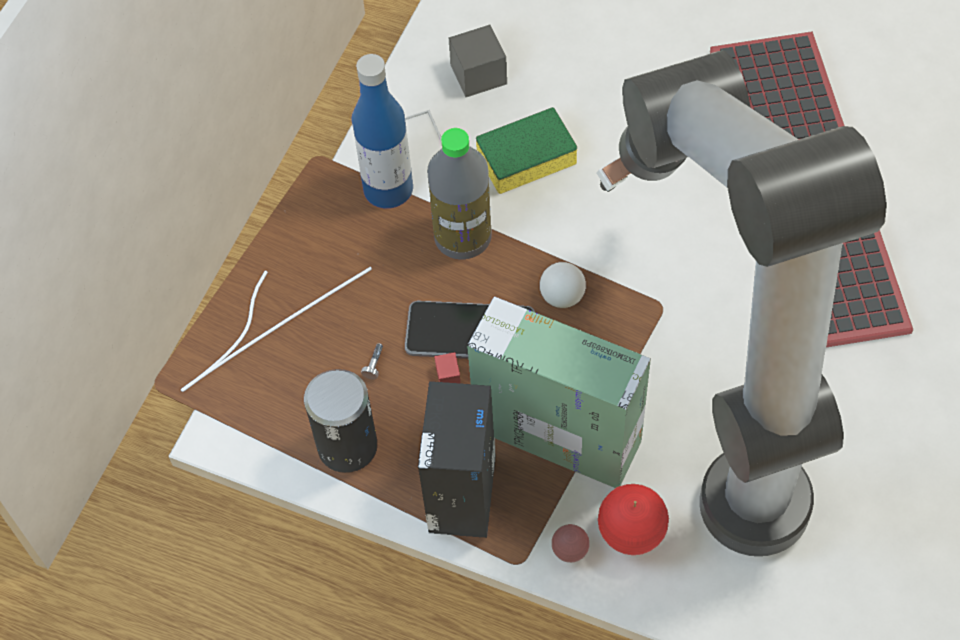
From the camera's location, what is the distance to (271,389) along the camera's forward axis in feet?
6.084

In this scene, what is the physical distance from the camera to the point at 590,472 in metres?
1.775

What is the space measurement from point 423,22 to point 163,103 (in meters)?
0.414

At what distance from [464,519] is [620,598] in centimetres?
18.1

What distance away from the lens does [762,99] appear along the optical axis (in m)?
2.014

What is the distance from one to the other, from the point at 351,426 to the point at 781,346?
48.2 cm

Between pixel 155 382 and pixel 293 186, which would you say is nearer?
pixel 155 382

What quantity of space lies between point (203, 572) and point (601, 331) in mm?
842

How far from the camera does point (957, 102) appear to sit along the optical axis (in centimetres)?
202.3

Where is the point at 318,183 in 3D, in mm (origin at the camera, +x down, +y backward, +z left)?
(-163, -1992, 193)

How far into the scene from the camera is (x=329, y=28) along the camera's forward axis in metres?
2.794

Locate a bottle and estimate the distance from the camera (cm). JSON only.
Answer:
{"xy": [459, 197], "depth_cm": 182.1}

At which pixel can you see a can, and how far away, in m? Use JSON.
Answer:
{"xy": [341, 420], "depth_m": 1.696}

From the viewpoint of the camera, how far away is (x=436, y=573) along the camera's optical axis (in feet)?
7.892

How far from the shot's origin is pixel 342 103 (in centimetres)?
283.7

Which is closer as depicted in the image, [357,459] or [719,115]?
[719,115]

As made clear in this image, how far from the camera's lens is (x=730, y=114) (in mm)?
1445

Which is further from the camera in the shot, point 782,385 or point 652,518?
point 652,518

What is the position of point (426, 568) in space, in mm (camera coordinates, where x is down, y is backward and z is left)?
(360, -2410, 77)
